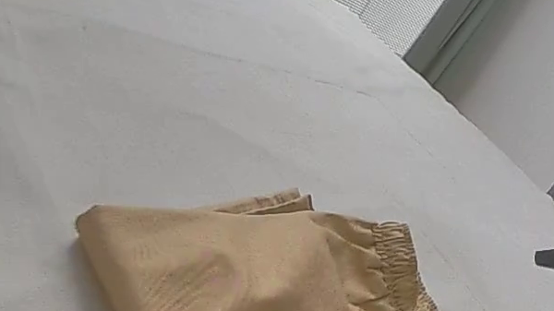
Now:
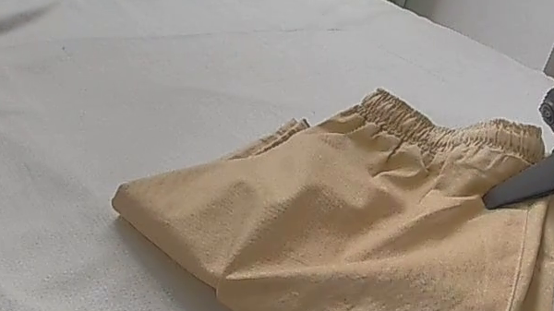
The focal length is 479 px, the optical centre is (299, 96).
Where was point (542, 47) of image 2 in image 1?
[551, 171]
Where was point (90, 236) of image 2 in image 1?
[37, 259]
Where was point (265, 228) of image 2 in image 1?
out of view
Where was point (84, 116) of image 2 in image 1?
[78, 113]
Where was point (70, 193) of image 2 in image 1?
[32, 199]
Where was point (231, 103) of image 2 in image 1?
[236, 147]
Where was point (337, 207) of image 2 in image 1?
out of view
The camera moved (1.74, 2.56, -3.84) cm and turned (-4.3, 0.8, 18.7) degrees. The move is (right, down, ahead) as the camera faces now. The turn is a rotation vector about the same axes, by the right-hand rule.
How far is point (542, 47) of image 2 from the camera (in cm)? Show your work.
Match in image 1: (551, 171)
Lens distortion: too large to triangulate
Estimated depth ≈ 192.4 cm
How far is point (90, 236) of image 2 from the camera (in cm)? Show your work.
Match in image 1: (37, 259)
Lens distortion: too large to triangulate
Estimated depth ≈ 27.8 cm
